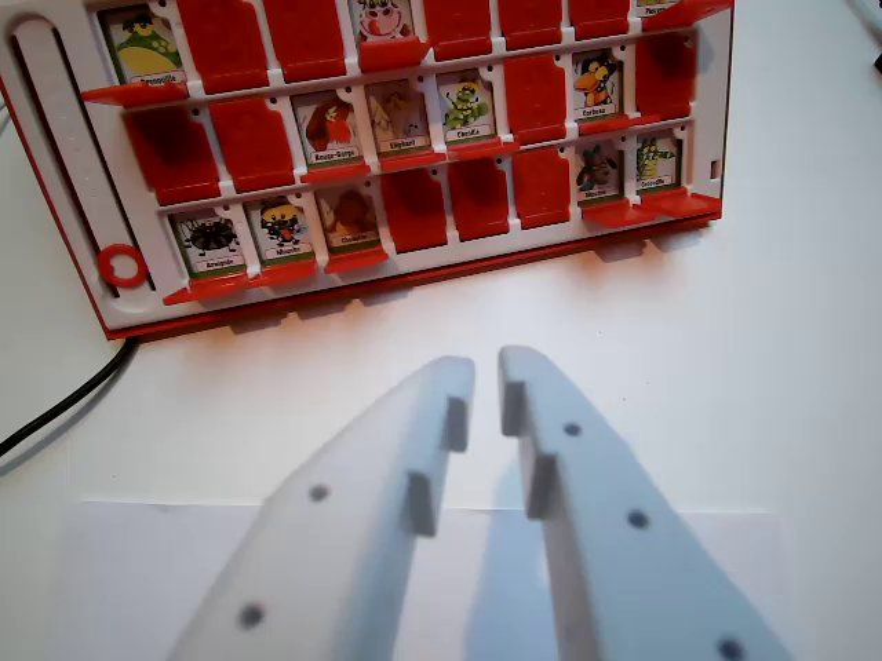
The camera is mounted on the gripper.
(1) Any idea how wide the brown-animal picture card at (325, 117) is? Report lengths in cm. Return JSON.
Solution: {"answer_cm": 2.5}
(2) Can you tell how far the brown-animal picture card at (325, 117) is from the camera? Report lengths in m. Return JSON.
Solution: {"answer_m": 0.209}
